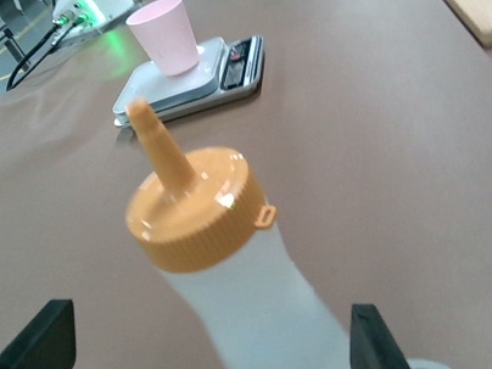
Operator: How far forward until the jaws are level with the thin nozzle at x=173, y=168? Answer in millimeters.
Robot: 17 millimeters.
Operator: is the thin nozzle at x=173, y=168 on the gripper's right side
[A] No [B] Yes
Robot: A
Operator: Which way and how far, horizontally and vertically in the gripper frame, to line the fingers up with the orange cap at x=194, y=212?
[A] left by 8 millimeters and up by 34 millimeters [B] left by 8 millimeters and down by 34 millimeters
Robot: A
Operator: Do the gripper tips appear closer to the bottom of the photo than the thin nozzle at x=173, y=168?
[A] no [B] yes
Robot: B
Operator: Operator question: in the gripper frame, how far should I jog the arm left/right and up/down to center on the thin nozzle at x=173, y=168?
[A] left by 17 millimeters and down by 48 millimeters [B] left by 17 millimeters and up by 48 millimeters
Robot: B
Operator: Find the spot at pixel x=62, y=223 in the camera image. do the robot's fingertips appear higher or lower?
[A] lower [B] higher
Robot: A
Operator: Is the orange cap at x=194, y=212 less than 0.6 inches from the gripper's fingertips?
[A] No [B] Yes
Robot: A
